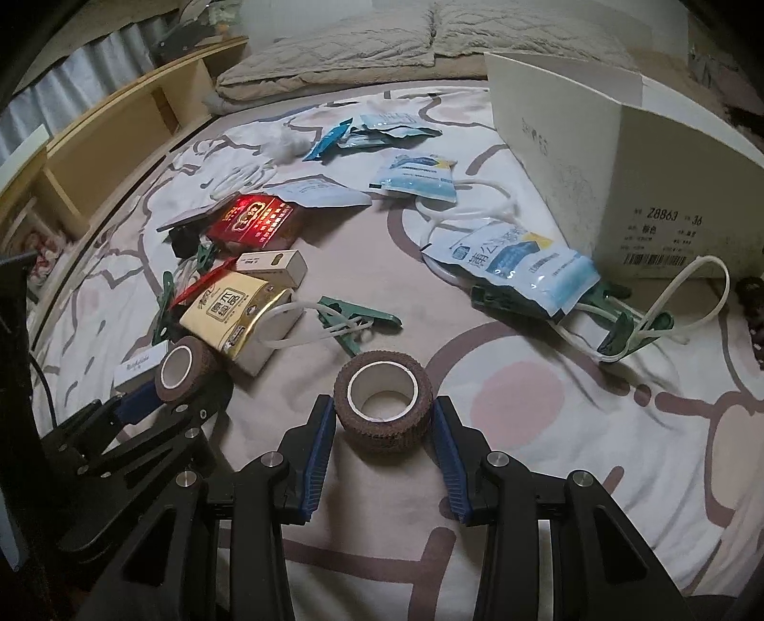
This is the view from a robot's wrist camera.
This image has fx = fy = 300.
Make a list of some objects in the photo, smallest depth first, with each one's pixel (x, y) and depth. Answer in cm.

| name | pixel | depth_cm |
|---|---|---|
| green plastic clip | [617, 338] | 10.4 |
| blue white packet | [551, 274] | 13.4 |
| green plastic clip | [485, 298] | 15.2 |
| white cable | [347, 326] | 16.1 |
| green plastic clip | [349, 310] | 16.3 |
| small white box | [288, 269] | 17.9 |
| green plastic clip | [160, 334] | 18.4 |
| white cable | [506, 212] | 20.0 |
| blue white packet | [424, 175] | 21.4 |
| red packet | [251, 222] | 21.4 |
| green plastic clip | [206, 255] | 23.3 |
| white cable | [246, 178] | 34.1 |

